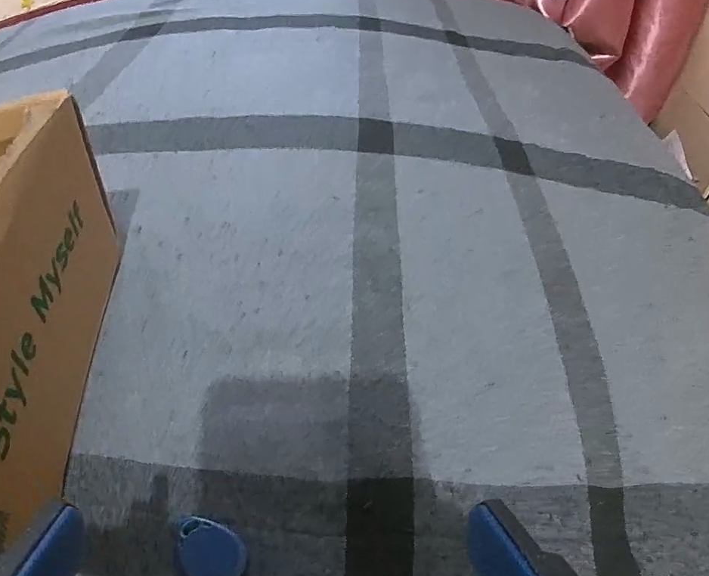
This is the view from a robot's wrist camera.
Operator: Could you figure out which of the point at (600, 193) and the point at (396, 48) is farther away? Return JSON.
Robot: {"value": "point at (396, 48)"}
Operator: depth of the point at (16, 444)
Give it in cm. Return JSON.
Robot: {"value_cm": 13.4}
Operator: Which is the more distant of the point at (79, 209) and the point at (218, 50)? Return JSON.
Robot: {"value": "point at (218, 50)"}
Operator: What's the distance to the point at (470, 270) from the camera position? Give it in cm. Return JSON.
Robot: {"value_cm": 27.3}
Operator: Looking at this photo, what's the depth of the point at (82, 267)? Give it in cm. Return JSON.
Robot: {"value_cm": 20.1}
